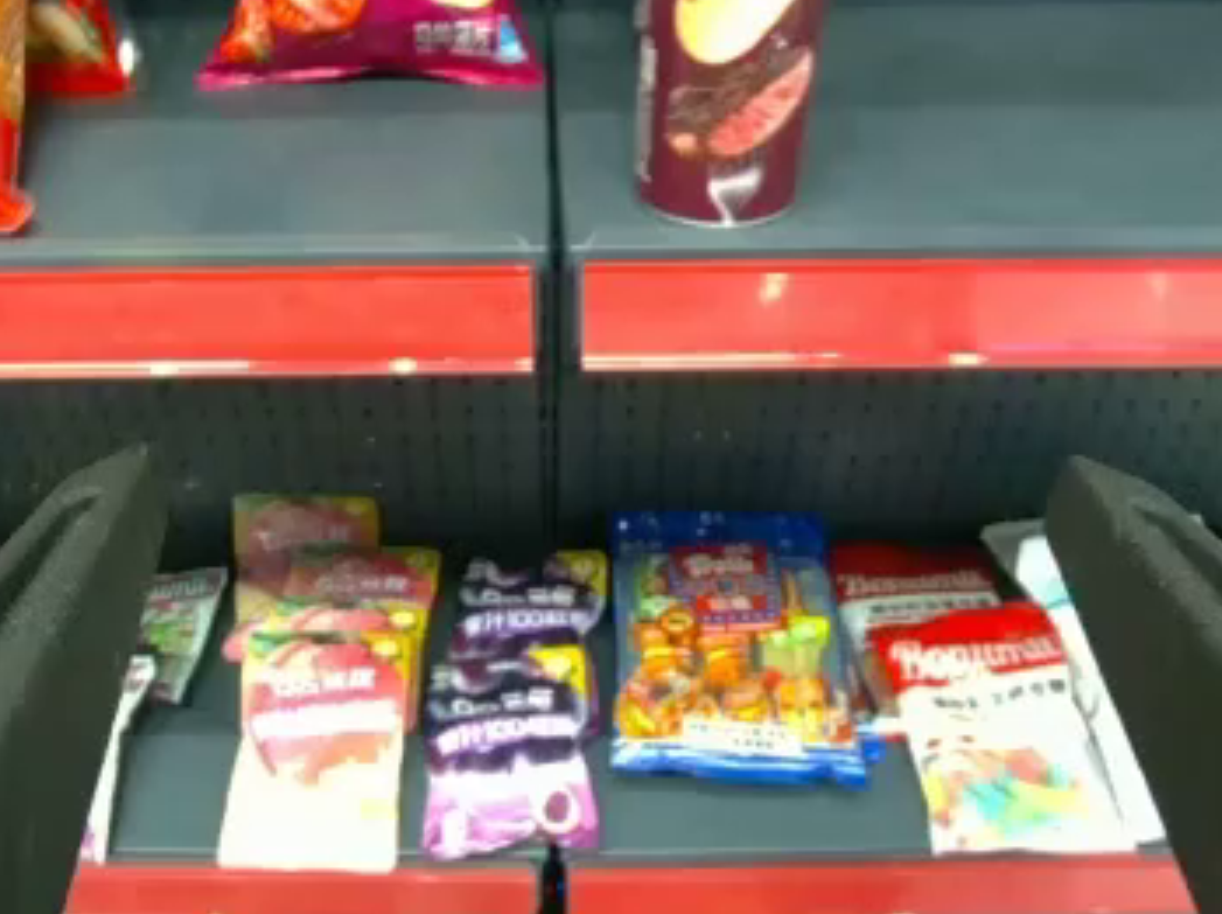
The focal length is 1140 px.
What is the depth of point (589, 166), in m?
0.470
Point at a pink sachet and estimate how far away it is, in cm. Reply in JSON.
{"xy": [330, 719], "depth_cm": 73.4}
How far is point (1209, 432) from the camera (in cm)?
85.6
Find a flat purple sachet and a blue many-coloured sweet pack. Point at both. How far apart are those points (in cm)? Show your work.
Flat purple sachet: pixel (505, 712), depth ≈ 75.7 cm
Blue many-coloured sweet pack: pixel (733, 649), depth ≈ 77.3 cm
Gap in the image plane ≈ 15.9 cm
Depth gap = 77.3 − 75.7 = 1.6 cm
Distance = √(gap in the image plane² + depth gap²) = √(15.9² + 1.6²) = 16.0 cm
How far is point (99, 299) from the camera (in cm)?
41.8
